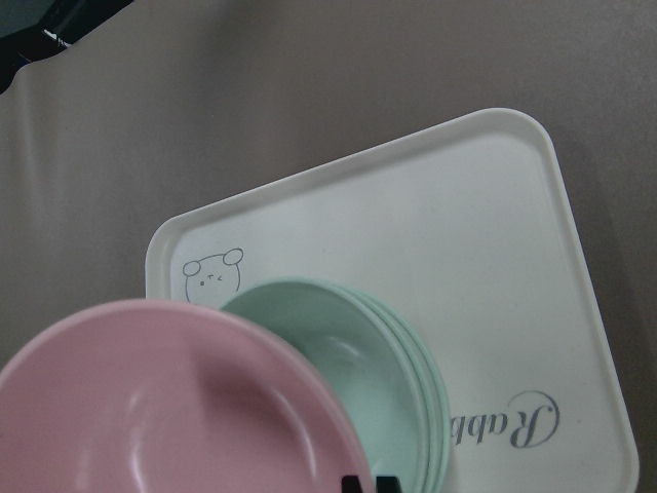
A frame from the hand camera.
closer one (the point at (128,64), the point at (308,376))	The point at (308,376)
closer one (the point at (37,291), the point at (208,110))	The point at (208,110)
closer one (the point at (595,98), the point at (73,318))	The point at (73,318)
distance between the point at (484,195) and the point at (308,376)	6.0 inches
